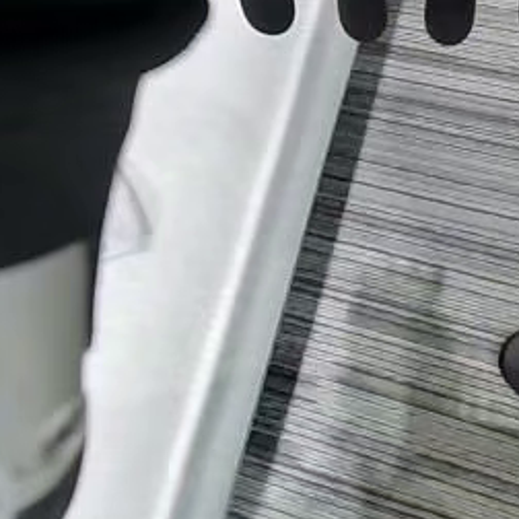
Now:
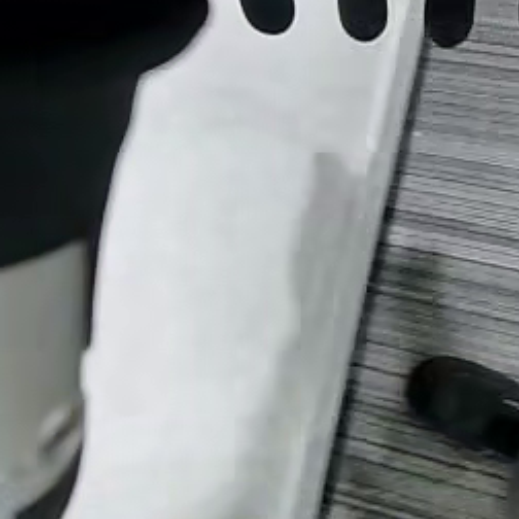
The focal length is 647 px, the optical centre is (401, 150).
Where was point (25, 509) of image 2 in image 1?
on the gripper
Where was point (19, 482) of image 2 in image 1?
on the gripper
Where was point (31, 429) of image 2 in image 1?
on the gripper
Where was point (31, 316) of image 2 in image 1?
on the gripper
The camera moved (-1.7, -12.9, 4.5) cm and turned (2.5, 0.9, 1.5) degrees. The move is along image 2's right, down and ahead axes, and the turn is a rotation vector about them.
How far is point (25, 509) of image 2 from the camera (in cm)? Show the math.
Same point in image 1: it moves with the camera, so can't triangulate
Estimated depth ≈ 6.8 cm
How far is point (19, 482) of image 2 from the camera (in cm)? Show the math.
Same point in image 1: it moves with the camera, so can't triangulate
Estimated depth ≈ 6.7 cm
